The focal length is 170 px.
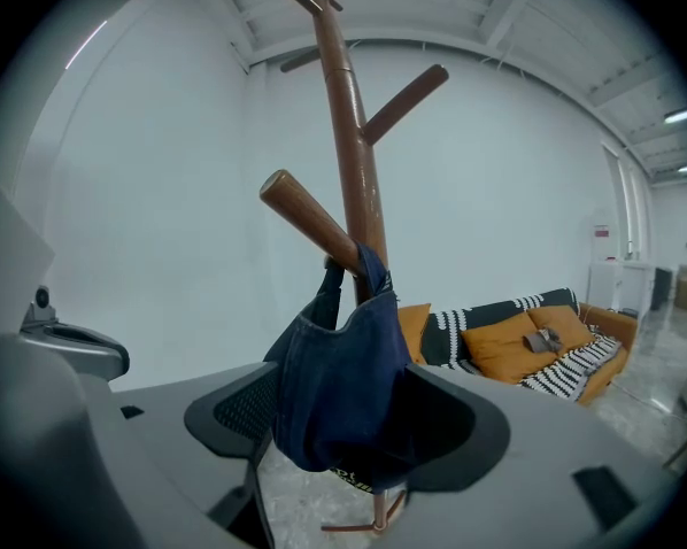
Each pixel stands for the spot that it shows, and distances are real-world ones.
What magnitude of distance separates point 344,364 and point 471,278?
1.078m

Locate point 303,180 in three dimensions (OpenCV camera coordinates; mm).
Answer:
(-218, -514, 875)

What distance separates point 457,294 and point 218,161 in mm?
1459

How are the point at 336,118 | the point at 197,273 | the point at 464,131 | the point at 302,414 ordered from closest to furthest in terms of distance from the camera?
the point at 302,414 → the point at 336,118 → the point at 197,273 → the point at 464,131

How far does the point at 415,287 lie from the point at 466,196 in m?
0.607

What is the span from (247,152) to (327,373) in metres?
1.216

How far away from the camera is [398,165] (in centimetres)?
83.8

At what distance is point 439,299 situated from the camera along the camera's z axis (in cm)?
90.7

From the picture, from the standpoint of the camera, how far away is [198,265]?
57.8 cm

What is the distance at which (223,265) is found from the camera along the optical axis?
727 millimetres

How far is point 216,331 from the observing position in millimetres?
639

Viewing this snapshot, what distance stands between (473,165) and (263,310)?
152.3cm

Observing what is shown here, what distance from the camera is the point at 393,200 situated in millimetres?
867

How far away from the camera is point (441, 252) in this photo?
2.869 ft

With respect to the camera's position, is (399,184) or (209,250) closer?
(209,250)

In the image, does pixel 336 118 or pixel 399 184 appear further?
pixel 399 184

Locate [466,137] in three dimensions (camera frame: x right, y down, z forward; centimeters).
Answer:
(74.4, -83.6, 75.3)

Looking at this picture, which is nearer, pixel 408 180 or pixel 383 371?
pixel 383 371

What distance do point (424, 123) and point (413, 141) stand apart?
164 mm

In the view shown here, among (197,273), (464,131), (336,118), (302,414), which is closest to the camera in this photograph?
(302,414)

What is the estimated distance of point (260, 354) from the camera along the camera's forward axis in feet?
3.051

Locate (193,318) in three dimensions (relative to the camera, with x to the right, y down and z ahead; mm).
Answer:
(-571, 167, 531)

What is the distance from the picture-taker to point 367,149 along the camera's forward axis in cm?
12.5
